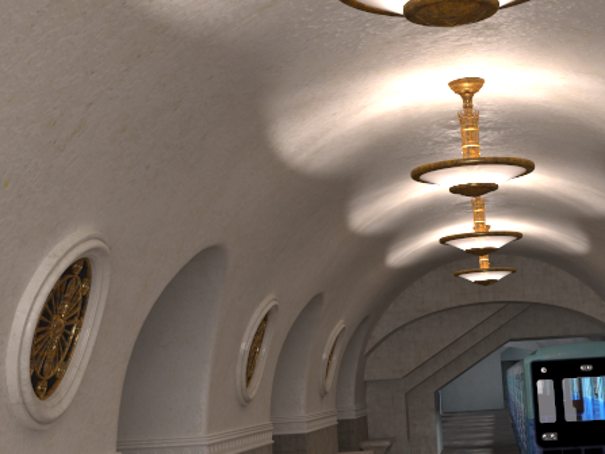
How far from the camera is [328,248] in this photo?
47.6 feet

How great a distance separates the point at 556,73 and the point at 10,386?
4.85m

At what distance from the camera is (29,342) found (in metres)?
6.87

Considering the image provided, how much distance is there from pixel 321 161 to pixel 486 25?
299 centimetres

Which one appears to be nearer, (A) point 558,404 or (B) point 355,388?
(A) point 558,404

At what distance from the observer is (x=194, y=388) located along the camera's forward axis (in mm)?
11643

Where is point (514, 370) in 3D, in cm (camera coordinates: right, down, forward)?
(554, 374, 3117)

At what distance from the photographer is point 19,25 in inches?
207

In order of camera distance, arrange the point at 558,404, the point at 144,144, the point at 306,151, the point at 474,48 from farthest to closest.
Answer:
the point at 558,404, the point at 306,151, the point at 474,48, the point at 144,144

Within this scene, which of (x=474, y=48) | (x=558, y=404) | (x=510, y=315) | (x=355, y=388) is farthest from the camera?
(x=510, y=315)

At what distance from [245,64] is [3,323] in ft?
7.06

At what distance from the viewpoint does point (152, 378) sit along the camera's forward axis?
11.7 meters

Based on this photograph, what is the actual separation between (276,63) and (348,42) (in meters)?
0.56

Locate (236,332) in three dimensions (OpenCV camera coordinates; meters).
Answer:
(-0.67, 1.07, 12.33)

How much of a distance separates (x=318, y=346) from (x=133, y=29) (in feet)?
40.1

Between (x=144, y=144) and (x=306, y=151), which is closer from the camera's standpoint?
(x=144, y=144)

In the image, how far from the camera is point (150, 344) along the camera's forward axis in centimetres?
1164

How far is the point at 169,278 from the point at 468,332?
1664 centimetres

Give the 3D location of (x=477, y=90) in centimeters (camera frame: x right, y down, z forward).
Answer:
(142, -112, 969)

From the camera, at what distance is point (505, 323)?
2549 cm

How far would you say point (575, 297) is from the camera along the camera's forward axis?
76.9 ft

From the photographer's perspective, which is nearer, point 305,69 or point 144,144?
point 144,144

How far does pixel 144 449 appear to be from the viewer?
11669 mm
